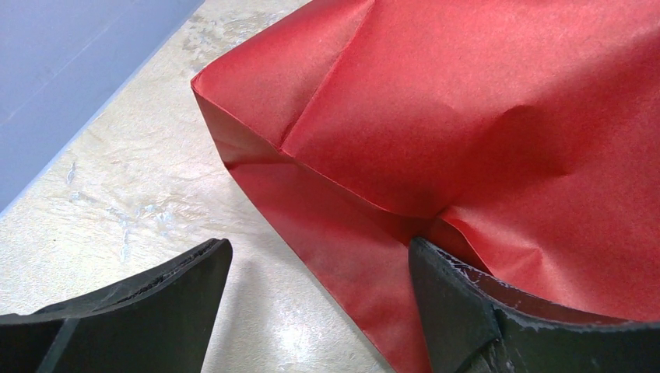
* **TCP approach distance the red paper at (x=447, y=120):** 0.6 cm
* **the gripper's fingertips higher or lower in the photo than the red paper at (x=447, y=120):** lower
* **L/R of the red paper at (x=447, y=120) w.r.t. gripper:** right
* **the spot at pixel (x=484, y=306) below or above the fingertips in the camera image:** below
